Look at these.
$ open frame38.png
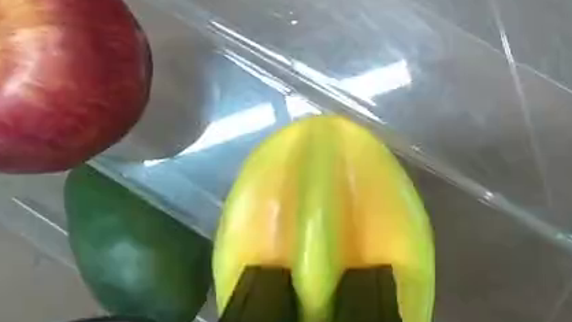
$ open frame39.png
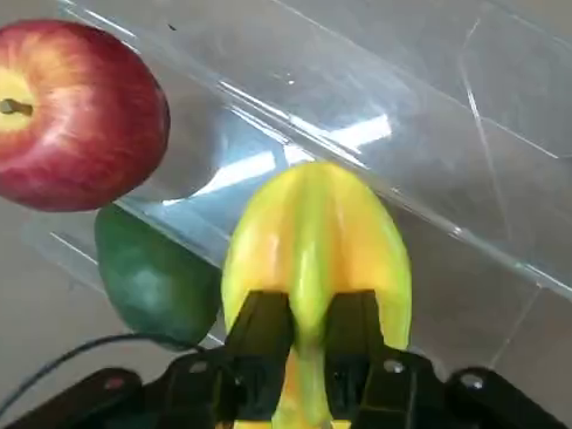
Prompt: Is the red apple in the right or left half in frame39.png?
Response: left

